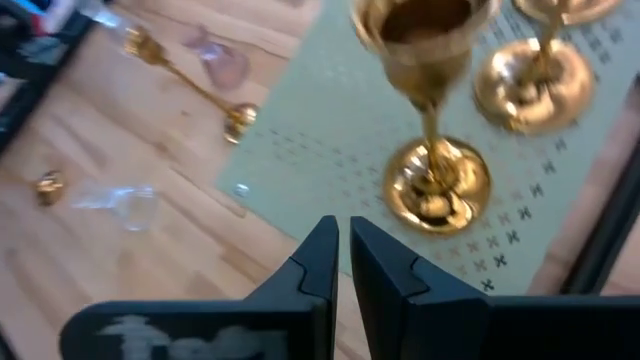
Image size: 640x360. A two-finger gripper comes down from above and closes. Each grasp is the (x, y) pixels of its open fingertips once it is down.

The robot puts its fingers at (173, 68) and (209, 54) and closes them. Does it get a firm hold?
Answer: No

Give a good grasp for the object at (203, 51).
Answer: [[198, 66], [234, 46]]

